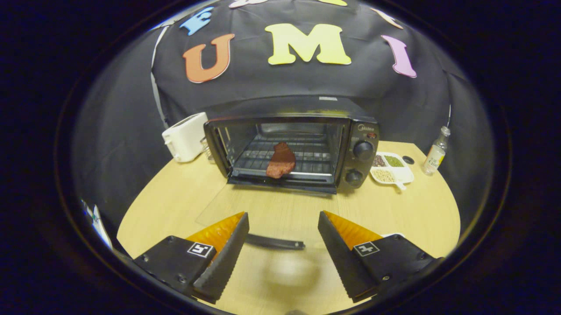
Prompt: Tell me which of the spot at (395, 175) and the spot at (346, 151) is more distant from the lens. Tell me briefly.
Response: The spot at (395, 175) is farther.

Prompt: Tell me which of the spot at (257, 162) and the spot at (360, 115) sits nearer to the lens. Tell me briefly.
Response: The spot at (360, 115) is nearer the lens.

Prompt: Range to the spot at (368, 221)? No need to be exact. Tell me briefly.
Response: I'd estimate 22 centimeters.

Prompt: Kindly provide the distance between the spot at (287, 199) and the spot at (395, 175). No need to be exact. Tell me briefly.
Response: approx 31 centimeters

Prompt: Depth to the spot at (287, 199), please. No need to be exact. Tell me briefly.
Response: Estimated at 31 centimeters.

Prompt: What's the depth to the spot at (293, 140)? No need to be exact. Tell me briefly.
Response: I'd estimate 47 centimeters.

